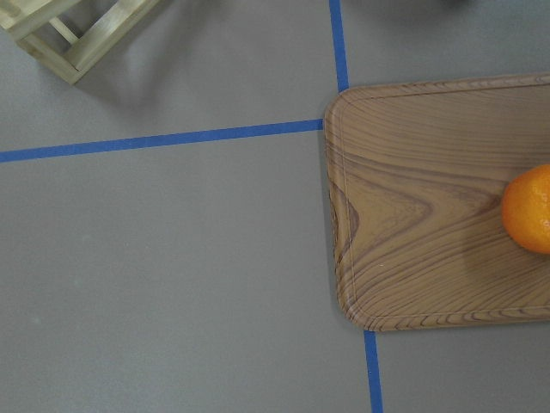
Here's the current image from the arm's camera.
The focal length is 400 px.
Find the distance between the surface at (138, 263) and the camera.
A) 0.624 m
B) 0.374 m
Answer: B
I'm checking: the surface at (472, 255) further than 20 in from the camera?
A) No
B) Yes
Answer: A
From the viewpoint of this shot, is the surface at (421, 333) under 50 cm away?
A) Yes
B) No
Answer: A
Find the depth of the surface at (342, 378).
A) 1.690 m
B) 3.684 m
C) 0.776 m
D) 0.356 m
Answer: D
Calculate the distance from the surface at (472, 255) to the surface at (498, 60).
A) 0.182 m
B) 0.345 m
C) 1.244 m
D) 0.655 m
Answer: A
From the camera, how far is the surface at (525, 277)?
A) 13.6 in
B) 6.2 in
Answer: A
